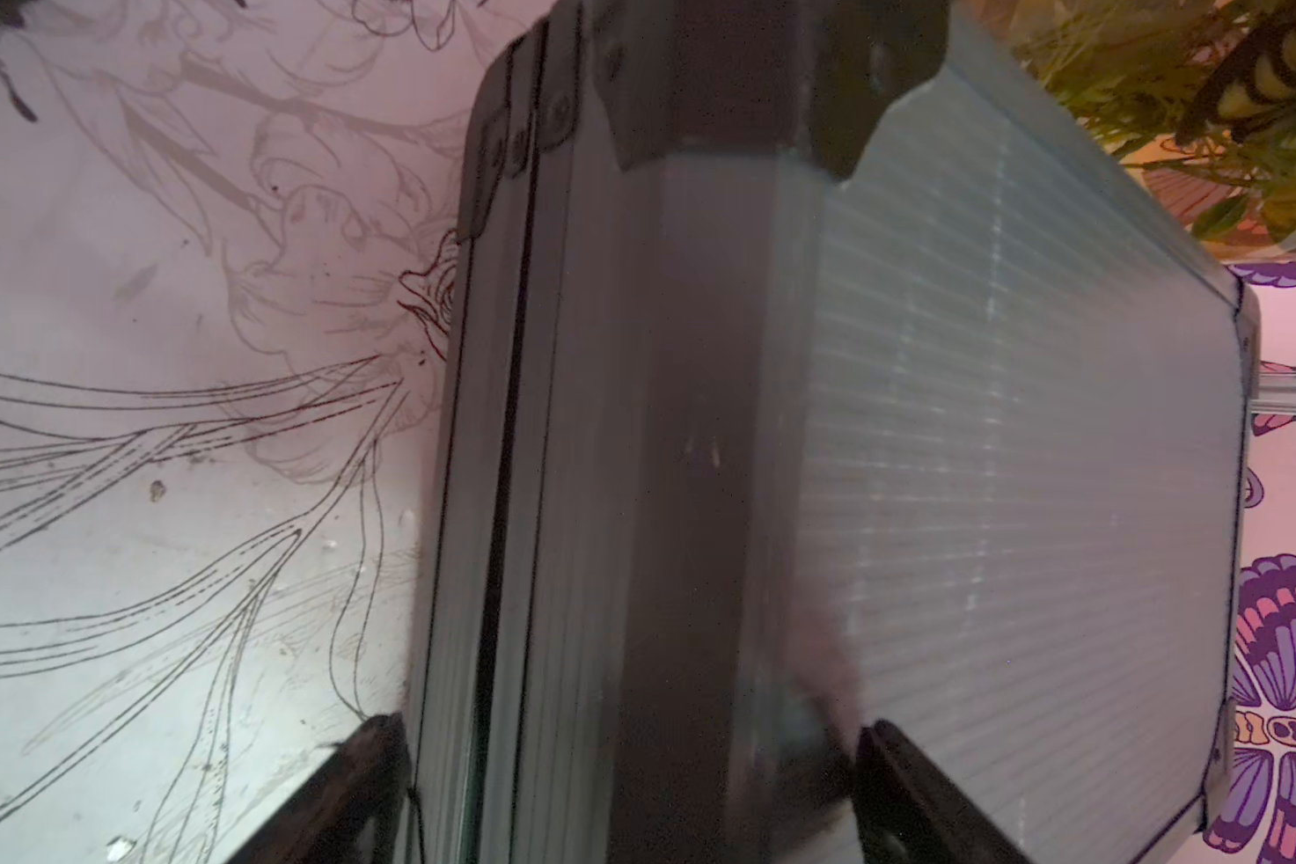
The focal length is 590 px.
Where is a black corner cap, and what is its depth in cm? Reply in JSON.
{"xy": [767, 19], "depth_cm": 8.0}
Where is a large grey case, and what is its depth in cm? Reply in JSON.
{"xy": [844, 415], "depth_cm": 9.2}
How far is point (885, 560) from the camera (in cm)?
10.1
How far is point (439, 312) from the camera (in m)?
0.156
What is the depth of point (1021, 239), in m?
0.125
